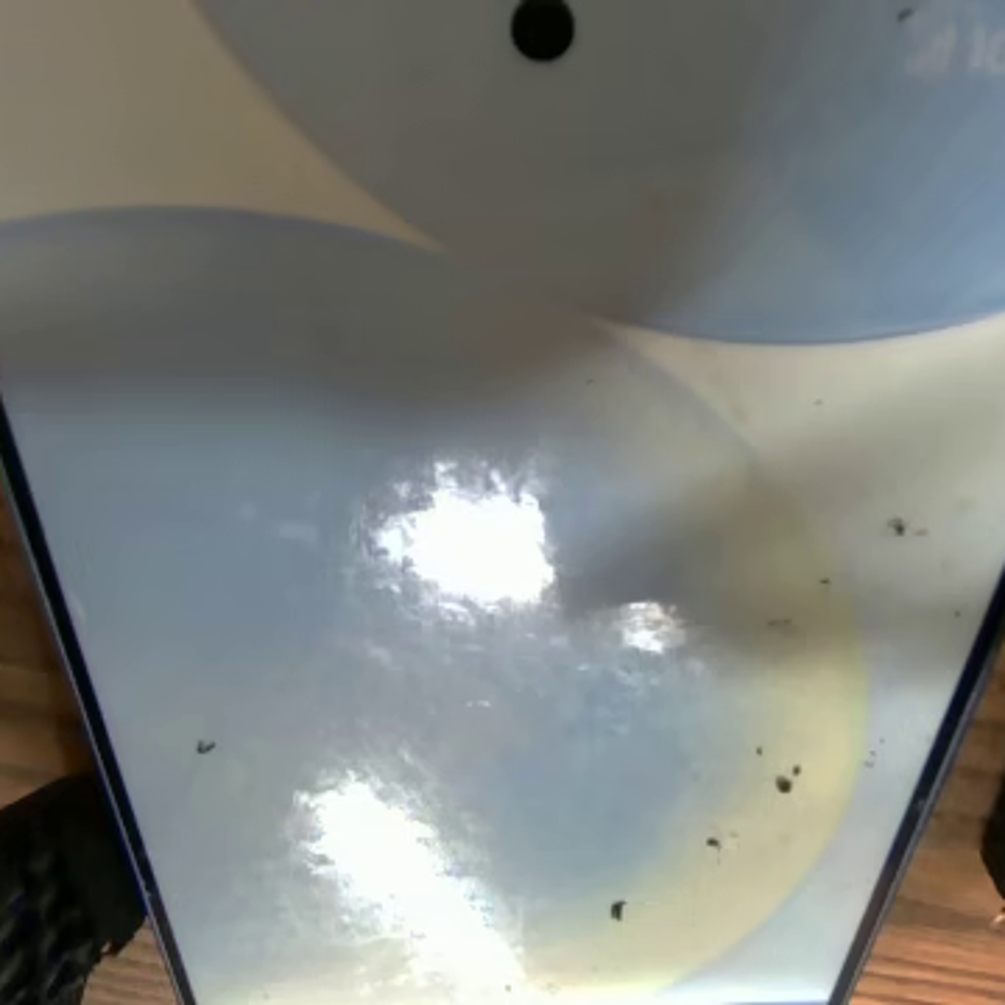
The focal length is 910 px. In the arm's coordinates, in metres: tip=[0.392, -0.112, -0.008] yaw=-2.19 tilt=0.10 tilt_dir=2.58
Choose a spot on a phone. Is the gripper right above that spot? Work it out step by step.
Phone: at (542, 330)
Where the gripper would land: (532, 824)
Offset right in the picture: about 0.001 m
Offset up in the picture: about 0.056 m
Picture right, in the arm's axes = (cos(yaw), sin(yaw)) = (cos(-2.19), sin(-2.19)) = (-0.580, -0.814)
Picture up, in the arm's axes = (-sin(yaw), cos(yaw)) = (0.814, -0.580)
Move = offset right * picture right + offset up * picture up = 0.001 * (-0.580, -0.814) + 0.056 * (0.814, -0.580) = (0.045, -0.033) m
Target = tip + move = (0.392, -0.112) + (0.045, -0.033) = (0.437, -0.145) m
Length of the move = sqrt(0.045^2 + (-0.033)^2) = 0.056 m
Lined up (within 0.02 m)? 0.056 >= 0.02, so no
